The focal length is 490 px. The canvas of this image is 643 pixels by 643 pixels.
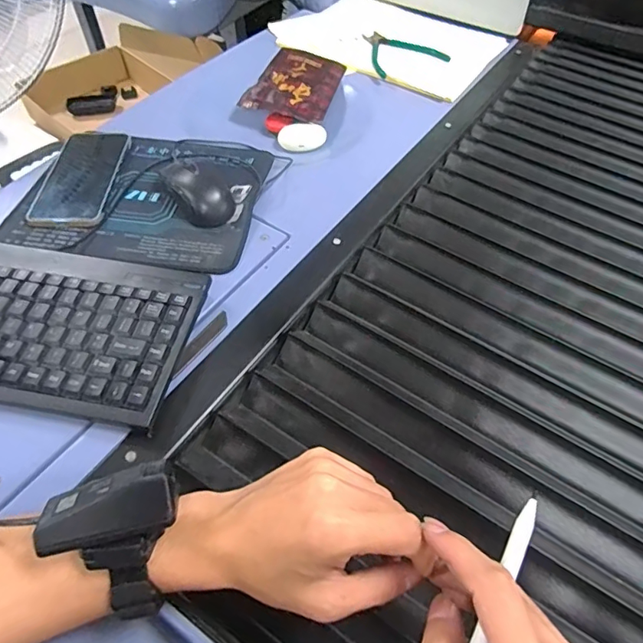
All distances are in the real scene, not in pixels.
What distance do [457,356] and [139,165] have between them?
41.7 centimetres

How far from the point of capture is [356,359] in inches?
17.75

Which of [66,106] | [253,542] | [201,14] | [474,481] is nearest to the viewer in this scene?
[253,542]

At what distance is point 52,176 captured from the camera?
0.544 m

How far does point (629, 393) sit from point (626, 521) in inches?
4.32

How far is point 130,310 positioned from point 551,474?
362 millimetres

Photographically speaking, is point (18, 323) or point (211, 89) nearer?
point (18, 323)

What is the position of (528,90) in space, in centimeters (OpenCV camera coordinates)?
(31.1, -34.8, 71.4)

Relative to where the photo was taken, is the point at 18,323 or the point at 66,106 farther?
the point at 66,106

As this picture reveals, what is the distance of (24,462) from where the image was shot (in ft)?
1.214

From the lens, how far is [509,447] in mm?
399

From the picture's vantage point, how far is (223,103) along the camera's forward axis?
0.691 metres

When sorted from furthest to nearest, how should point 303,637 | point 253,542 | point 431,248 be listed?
point 431,248 > point 303,637 > point 253,542

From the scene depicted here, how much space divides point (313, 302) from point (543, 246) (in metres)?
0.260

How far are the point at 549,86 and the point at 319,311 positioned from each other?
55.5 cm

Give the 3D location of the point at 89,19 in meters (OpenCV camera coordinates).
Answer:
(-0.900, -1.173, 1.851)

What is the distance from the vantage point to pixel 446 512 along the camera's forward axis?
36.4 cm

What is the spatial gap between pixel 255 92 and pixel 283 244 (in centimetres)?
29.3

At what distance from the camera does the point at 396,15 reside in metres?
0.819

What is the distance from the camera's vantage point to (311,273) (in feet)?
1.597

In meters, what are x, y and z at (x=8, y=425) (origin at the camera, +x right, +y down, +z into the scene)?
(-0.236, 0.077, 0.382)

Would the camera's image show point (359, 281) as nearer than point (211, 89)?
Yes

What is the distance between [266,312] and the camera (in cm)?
45.8
